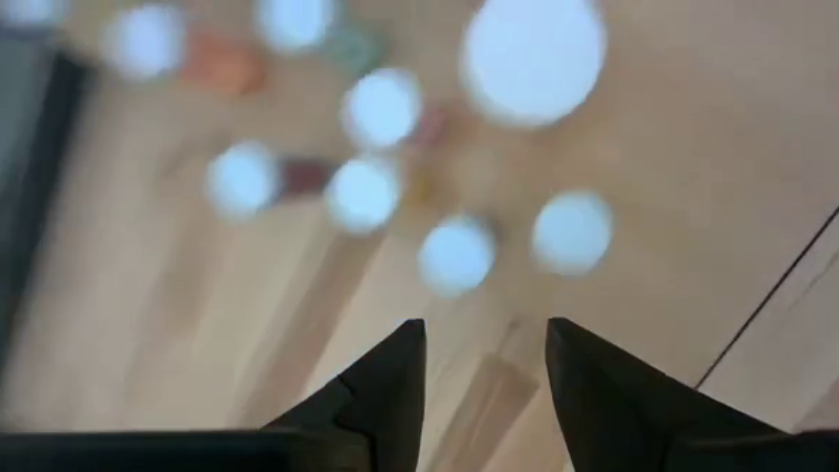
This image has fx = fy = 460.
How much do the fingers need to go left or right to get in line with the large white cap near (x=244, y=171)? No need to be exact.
89 millimeters to the left, more or less.
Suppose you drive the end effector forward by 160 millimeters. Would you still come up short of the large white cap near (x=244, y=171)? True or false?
false
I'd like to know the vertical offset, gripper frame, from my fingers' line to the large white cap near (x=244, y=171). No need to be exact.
27 millimeters up relative to the gripper axis.
